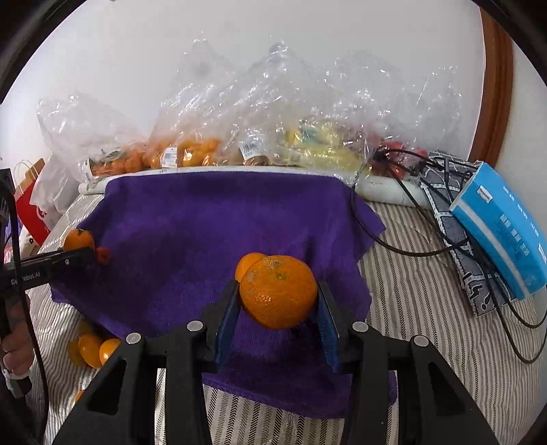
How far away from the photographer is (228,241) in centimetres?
20.8

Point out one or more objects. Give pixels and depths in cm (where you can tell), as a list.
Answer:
- towel (205,218): 23.5 cm
- bags (239,143): 28.3 cm
- small orange fruit (248,265)
- tissue pack (502,233)
- bed (427,308): 14.5 cm

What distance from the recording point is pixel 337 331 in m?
0.074

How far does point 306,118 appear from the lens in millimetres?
259

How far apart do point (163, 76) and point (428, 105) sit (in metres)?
0.456

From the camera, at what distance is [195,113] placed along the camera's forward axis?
30.2 centimetres

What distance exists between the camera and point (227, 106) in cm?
29.2

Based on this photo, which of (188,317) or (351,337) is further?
(188,317)

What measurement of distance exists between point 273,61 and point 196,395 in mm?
393

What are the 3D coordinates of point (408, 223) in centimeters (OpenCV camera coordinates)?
(15.7, -1.1, 22.0)

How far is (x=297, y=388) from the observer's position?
0.108 metres

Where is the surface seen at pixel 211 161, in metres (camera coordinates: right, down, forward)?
(-0.100, -0.108, 0.296)

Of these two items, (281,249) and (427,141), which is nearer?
(281,249)

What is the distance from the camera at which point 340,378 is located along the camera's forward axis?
108mm

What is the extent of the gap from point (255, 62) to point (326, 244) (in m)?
0.314

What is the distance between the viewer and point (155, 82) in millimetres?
263

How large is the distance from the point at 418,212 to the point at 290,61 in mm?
302

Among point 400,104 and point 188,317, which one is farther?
point 400,104
